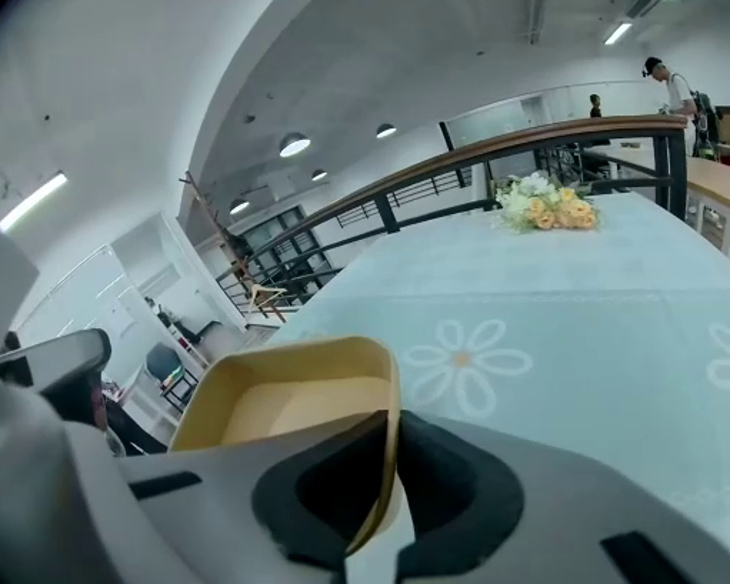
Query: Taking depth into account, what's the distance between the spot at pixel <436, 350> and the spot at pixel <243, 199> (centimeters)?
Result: About 639.9 cm.
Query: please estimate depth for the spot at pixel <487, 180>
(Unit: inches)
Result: About 194.8 in.
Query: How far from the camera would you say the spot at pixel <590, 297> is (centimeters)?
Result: About 19.8 cm.
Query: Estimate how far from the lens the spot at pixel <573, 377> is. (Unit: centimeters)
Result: About 14.4 cm.
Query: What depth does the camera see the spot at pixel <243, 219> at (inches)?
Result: About 227.7 in.
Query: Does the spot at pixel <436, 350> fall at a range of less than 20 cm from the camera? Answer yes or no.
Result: No.
